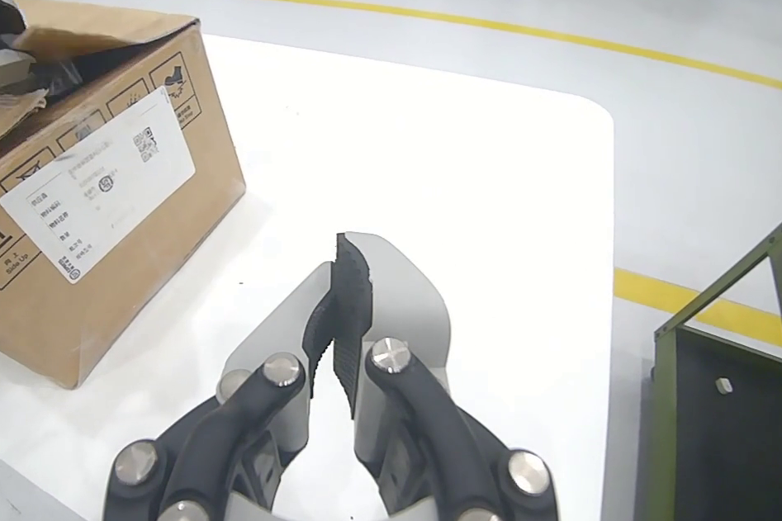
Query: Is the white printed label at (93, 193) less broad than 11 cm? True or false?
Result: True.
Query: Keeping the camera still, which direction would the white printed label have to move to be centred left-to-right in the image? Answer left or right.
Result: Right.
